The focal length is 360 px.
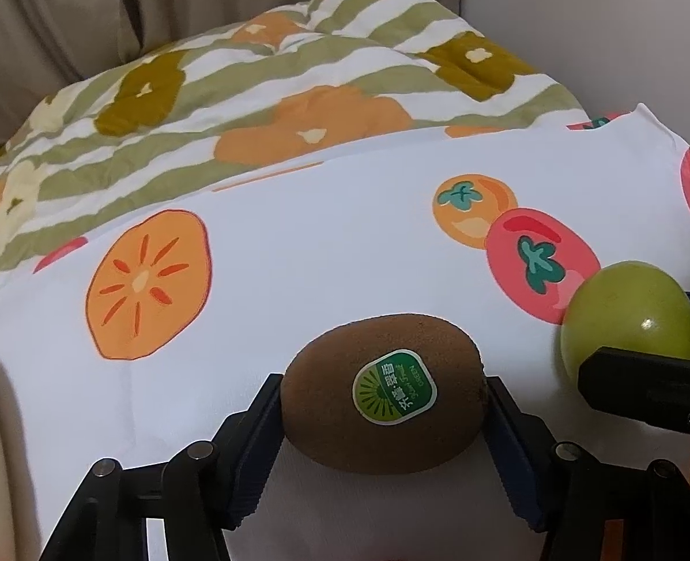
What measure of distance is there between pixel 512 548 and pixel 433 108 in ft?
1.739

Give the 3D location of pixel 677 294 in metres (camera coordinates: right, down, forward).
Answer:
(0.108, 0.004, 0.078)

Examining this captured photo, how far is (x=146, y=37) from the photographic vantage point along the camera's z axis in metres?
0.734

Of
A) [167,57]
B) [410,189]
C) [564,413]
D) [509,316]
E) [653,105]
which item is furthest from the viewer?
[167,57]

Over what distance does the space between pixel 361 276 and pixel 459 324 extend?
45mm

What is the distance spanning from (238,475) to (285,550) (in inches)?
2.15

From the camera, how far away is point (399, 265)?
150 mm

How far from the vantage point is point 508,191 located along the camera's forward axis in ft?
0.549

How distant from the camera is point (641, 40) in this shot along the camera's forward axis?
0.382 metres

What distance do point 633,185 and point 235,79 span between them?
60.7cm

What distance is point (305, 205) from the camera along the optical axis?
17.3 centimetres

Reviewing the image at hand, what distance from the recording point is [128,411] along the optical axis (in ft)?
0.412

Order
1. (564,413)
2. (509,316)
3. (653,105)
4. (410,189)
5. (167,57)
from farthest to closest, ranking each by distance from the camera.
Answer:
(167,57) > (653,105) > (410,189) > (509,316) > (564,413)

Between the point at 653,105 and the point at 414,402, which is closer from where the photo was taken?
the point at 414,402

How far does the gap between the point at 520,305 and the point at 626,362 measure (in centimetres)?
6.6

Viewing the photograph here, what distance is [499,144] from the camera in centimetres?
18.9

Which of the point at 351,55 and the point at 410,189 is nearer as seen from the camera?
the point at 410,189

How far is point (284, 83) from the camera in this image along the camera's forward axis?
531mm

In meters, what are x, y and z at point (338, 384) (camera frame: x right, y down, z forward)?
(-0.002, 0.027, 0.092)

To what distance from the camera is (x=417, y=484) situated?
0.344ft

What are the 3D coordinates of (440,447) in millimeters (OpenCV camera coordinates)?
(26, 46, 88)

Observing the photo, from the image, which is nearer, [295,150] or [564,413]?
[564,413]

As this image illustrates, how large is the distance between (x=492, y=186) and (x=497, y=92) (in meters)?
0.449
